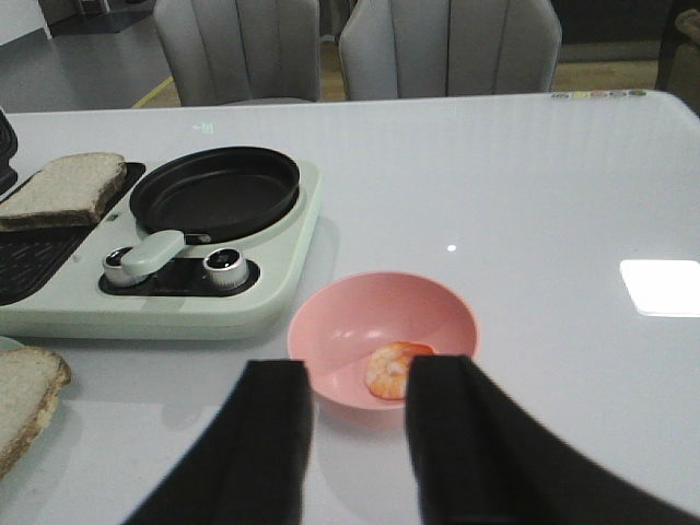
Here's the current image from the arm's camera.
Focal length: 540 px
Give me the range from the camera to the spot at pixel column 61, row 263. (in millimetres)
The spot at pixel column 61, row 263 sits about 478 mm away.

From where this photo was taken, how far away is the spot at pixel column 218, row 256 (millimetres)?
Around 425 mm.

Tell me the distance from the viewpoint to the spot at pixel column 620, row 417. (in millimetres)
About 365 mm from the camera.

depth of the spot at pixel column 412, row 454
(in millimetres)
That's 98 mm.

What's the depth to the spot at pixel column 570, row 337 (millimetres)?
Its depth is about 426 mm.

